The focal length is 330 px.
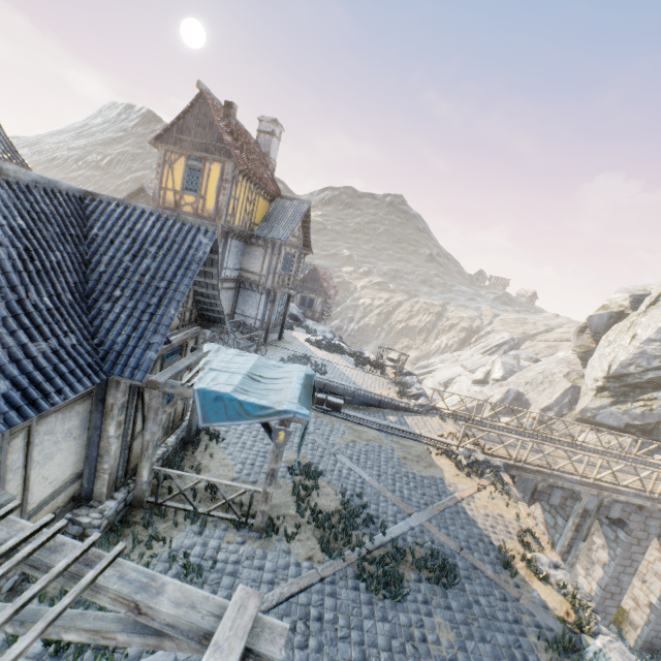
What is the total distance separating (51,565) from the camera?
116 inches

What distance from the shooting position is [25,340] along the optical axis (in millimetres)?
4738

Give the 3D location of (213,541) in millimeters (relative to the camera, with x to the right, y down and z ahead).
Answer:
(-2488, 4483, 7016)

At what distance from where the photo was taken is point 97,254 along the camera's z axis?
6.89m

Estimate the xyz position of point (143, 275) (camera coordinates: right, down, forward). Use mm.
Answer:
(-3864, -1139, 6812)

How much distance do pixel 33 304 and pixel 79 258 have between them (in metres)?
1.68

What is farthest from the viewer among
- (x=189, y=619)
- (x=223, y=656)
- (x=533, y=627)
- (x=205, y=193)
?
(x=205, y=193)

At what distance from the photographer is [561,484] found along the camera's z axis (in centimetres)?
1410

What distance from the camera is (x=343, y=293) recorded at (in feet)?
249

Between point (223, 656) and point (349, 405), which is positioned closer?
point (223, 656)

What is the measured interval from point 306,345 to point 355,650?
20517 millimetres

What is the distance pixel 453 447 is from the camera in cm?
1407

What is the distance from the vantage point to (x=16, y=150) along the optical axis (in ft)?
45.7

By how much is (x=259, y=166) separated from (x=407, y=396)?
1643cm

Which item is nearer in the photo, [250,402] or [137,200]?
[250,402]

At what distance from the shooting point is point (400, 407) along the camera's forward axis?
58.3 ft

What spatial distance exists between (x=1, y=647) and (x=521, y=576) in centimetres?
1014

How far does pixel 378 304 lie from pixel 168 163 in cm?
6024

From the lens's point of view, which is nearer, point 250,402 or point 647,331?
point 250,402

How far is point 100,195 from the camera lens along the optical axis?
24.7 ft

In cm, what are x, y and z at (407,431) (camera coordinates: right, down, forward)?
(339, 443, 1455)

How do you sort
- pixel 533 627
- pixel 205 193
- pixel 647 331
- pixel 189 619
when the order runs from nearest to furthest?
pixel 189 619 → pixel 533 627 → pixel 205 193 → pixel 647 331

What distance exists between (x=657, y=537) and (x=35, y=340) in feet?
83.7
